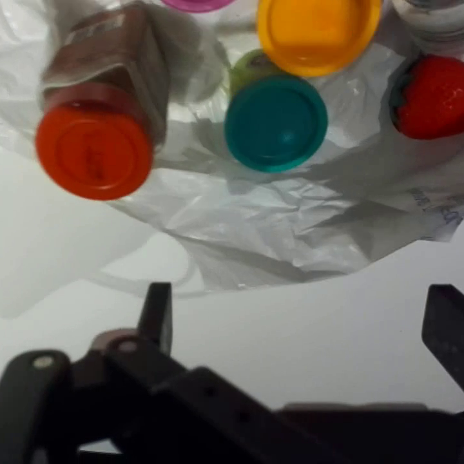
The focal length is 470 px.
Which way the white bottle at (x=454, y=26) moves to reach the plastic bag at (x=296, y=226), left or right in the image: left.
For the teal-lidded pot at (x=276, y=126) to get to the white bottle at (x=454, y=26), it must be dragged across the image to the right.
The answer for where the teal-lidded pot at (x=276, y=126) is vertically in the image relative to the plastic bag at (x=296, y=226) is up.
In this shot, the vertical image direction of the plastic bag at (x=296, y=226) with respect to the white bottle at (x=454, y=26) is down.
